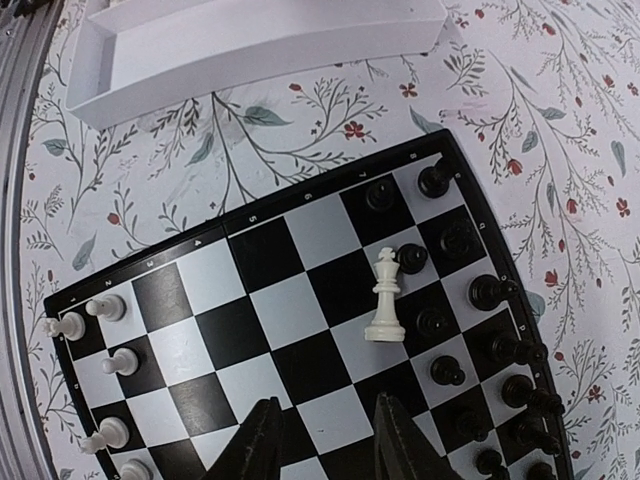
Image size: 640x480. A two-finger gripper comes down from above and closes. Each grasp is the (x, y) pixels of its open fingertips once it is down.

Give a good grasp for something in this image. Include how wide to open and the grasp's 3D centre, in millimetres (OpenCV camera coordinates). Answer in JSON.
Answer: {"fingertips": [[493, 401], [556, 388]], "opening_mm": 42, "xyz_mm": [110, 84, 146]}

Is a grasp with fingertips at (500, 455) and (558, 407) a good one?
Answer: Yes

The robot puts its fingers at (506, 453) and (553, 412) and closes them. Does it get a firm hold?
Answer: Yes

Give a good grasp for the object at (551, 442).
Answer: [[505, 462], [557, 407]]

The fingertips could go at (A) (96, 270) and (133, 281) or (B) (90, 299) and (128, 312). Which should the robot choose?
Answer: B

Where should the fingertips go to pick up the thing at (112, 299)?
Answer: [[107, 279], [108, 336]]

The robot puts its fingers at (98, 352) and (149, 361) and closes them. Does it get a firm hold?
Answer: Yes

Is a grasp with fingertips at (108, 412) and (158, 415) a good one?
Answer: No

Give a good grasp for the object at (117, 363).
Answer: [[99, 363], [149, 363]]

